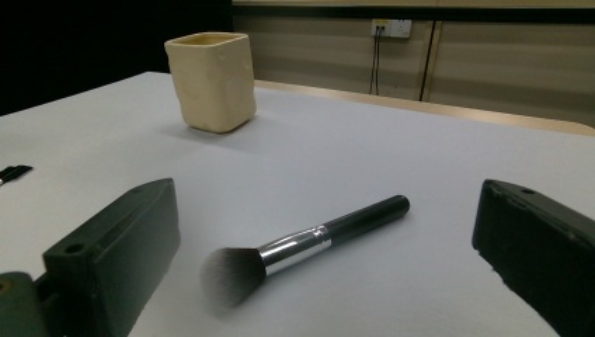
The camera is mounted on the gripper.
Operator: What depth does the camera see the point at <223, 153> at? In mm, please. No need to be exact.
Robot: About 346 mm from the camera.
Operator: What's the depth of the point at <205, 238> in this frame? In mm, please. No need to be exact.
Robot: Maybe 235 mm.
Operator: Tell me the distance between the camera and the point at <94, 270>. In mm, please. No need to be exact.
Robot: About 55 mm.
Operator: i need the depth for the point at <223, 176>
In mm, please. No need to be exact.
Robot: Somewhere near 307 mm.
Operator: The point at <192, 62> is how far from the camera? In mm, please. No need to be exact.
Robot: The depth is 339 mm.
